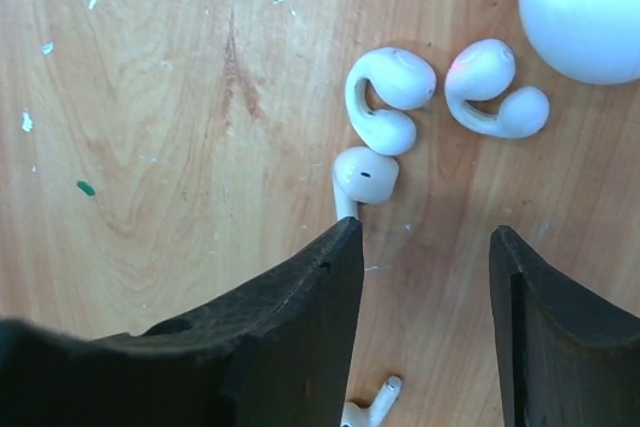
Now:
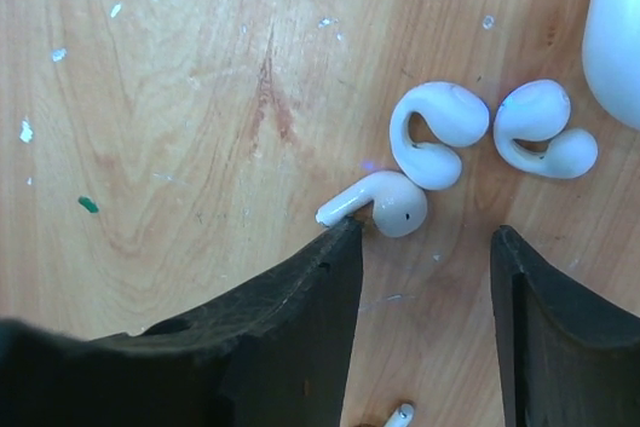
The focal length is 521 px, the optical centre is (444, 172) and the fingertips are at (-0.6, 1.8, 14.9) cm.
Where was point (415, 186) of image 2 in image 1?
[377, 154]
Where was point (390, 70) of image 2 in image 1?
[344, 42]
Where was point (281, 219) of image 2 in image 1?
[258, 194]
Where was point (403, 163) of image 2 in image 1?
[361, 131]
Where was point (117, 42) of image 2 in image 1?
[97, 33]
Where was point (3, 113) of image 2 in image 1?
[6, 105]
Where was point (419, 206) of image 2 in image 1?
[383, 174]
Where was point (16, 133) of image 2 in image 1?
[18, 124]
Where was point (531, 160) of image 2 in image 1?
[486, 121]
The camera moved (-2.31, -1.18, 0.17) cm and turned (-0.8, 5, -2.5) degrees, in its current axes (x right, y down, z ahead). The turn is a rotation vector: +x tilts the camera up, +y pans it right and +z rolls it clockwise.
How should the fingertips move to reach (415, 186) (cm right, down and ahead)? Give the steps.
In image 1: (377, 154)
Lens distortion: small
Without the rotation = (377, 154) rotated by (0.8, -5, 2.5) degrees = (331, 142)
Disparity in x = 331 - 415 = -84 px
Pixels from centre = 331 - 444 = -113 px
Depth = (focal length × move right - pixels from centre × move ahead) / disparity = (521 × (-2.31) - (-113) × 0.17) / (-84) = (-1203.51 - (-19.21)) / (-84) = -1184.3 / (-84) = 14.1 cm
Right of the camera = (x - centre x) × depth / focal length = (415 - 444) × 14.1 / 521 = -0.8 cm
Down from the camera = (y - centre y) × depth / focal length = (186 - 172) × 14.1 / 521 = 0.4 cm
From the fingertips = (right, down, depth) - fingertips = (-0.8, 0.4, 14.1) - (-0.6, 1.8, 14.9) = (-0.2, -1.4, -0.8) cm
Between the fingers? maybe
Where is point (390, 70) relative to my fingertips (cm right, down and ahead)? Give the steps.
In image 1: (344, 42)
Lens distortion: small
Without the rotation = (344, 42) rotated by (0.8, -5, 2.5) degrees = (302, 26)
Disparity in x = 302 - 390 = -88 px
Pixels from centre = 302 - 444 = -142 px
Depth = (focal length × move right - pixels from centre × move ahead) / disparity = (521 × (-2.31) - (-142) × 0.17) / (-88) = (-1203.51 - (-24.14)) / (-88) = -1179.37 / (-88) = 13.4 cm
Right of the camera = (x - centre x) × depth / focal length = (390 - 444) × 13.4 / 521 = -1.4 cm
Down from the camera = (y - centre y) × depth / focal length = (70 - 172) × 13.4 / 521 = -2.6 cm
From the fingertips = (right, down, depth) - fingertips = (-1.4, -2.6, 13.4) - (-0.6, 1.8, 14.9) = (-0.8, -4.4, -1.5) cm
Between the fingers? no
